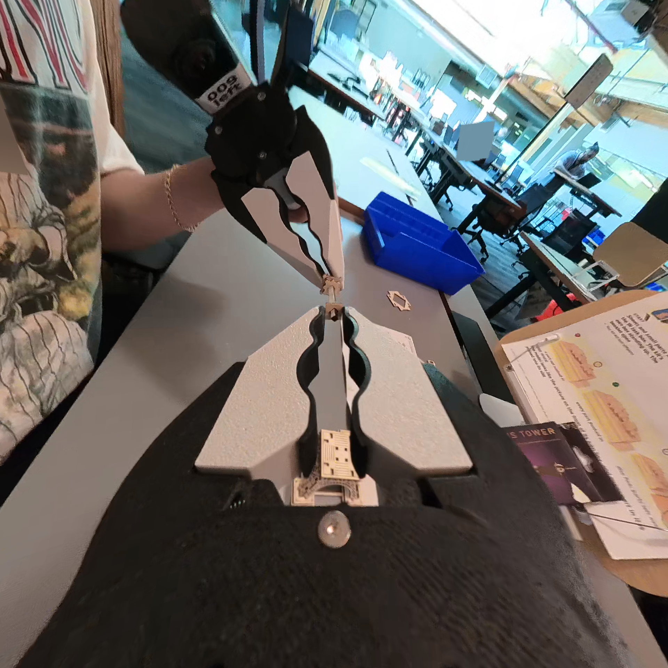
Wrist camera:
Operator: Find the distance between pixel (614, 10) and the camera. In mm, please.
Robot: 3308
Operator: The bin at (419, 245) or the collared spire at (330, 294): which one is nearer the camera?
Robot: collared spire
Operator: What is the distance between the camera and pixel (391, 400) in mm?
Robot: 80
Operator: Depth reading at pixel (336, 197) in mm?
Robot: 211
